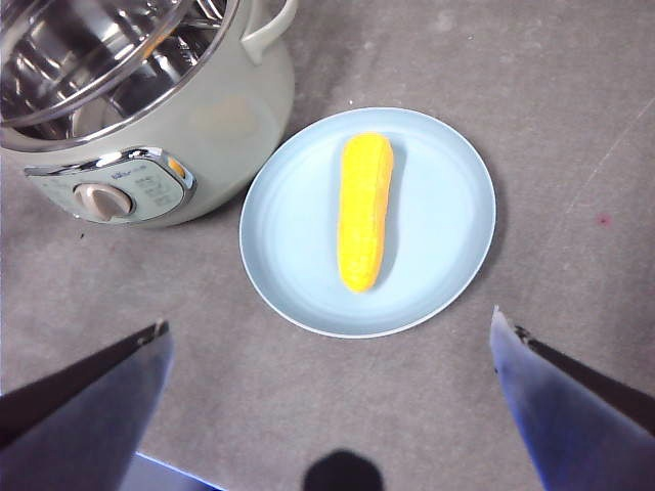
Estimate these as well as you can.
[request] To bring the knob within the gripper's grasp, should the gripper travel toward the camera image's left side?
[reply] yes
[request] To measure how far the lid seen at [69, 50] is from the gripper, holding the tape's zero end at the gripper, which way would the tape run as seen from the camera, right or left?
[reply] left
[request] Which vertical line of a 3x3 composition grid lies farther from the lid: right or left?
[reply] right
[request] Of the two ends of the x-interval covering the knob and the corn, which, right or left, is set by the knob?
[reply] left
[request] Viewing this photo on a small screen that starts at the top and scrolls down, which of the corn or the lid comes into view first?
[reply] the lid
